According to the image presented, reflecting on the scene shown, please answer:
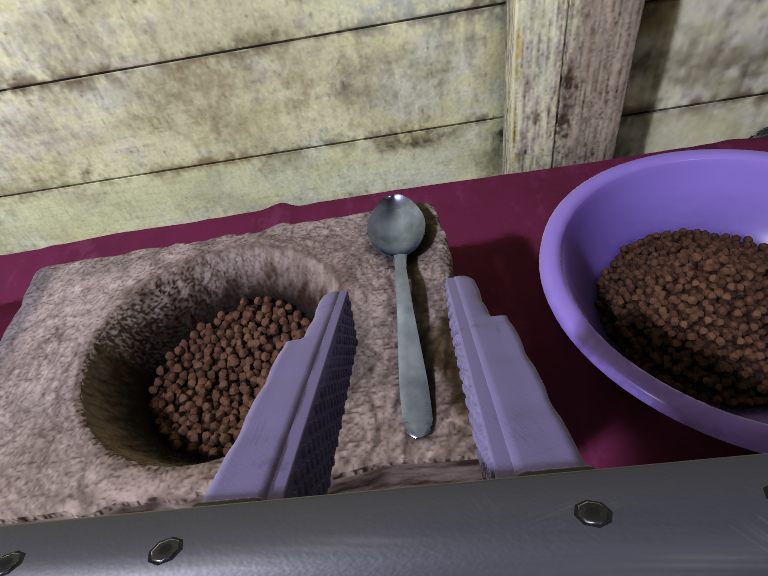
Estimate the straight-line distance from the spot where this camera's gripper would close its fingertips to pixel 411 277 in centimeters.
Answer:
9.5

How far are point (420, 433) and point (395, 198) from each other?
16.8 centimetres

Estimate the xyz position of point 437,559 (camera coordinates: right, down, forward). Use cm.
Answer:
(0.7, 3.4, 6.3)

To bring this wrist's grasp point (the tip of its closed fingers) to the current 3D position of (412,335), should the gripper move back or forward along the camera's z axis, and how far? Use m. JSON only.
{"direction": "forward", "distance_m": 0.051}

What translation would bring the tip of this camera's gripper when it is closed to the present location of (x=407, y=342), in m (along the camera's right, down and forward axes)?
(0.005, 0.018, 0.049)

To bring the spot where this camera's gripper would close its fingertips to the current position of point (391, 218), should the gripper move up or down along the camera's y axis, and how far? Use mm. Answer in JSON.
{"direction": "up", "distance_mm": 56}

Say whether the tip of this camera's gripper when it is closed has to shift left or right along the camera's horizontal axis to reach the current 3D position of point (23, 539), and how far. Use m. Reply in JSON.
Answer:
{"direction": "left", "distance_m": 0.062}

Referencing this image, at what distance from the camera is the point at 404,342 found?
257 mm

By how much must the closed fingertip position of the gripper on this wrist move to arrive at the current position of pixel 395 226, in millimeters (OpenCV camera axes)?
(1, -50, 124)

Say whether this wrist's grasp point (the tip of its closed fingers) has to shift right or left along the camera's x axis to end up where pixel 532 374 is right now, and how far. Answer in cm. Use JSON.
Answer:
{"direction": "right", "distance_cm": 2.9}

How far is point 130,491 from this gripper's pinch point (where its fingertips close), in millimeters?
150

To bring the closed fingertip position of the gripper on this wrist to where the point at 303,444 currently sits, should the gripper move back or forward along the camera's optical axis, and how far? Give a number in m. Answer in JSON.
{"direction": "back", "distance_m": 0.096}

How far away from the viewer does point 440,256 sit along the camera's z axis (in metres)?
0.310

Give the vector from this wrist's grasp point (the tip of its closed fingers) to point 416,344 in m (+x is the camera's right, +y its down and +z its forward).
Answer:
(0.010, 0.019, 0.048)

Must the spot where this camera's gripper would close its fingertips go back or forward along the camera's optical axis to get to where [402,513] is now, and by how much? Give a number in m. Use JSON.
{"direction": "back", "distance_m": 0.137}

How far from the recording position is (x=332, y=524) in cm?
7.1

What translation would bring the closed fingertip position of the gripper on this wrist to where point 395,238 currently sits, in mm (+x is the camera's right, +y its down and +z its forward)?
(1, -41, 117)

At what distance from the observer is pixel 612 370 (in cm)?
29.7
